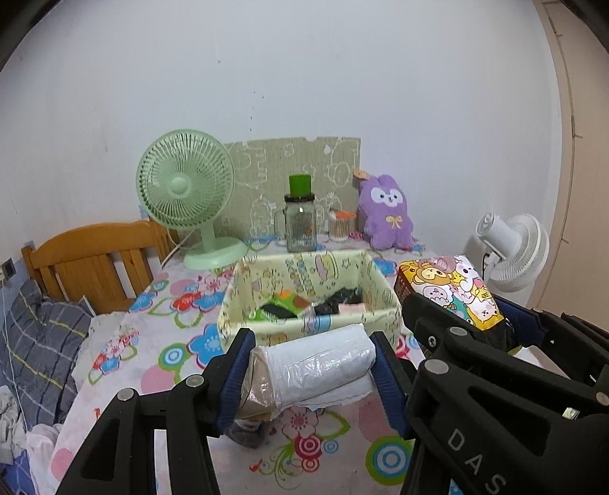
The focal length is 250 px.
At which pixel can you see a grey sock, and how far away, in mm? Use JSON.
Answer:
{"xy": [247, 431], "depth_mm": 182}

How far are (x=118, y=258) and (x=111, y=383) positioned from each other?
0.610 meters

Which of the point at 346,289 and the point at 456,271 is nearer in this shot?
the point at 456,271

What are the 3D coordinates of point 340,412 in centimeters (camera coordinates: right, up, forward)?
(3.8, -17.8, 22.4)

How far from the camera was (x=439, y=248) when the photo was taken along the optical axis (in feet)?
2.624

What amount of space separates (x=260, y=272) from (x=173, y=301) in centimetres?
21.5

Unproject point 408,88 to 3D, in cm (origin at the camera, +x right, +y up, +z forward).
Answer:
(30.6, 49.1, 58.6)

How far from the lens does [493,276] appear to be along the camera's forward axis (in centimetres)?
65.7

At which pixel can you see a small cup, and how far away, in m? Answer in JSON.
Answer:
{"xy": [341, 226], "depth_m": 0.654}

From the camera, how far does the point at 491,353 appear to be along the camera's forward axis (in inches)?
2.23

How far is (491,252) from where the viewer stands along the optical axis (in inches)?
25.77

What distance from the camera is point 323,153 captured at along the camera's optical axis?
2.166 ft

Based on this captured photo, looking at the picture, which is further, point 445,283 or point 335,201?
point 335,201

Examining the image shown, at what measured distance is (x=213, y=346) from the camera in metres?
0.325

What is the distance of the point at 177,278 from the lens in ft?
1.713

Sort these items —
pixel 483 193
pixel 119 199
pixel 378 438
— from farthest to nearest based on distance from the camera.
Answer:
1. pixel 483 193
2. pixel 119 199
3. pixel 378 438

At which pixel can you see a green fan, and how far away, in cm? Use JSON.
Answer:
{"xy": [187, 194], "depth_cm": 44.3}

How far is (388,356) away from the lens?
88mm

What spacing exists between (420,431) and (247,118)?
712 millimetres

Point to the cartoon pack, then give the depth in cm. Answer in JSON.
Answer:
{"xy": [451, 291], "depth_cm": 11.4}

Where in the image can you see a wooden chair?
(90,262)

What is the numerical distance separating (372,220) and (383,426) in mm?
502

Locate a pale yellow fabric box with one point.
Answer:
(307, 311)
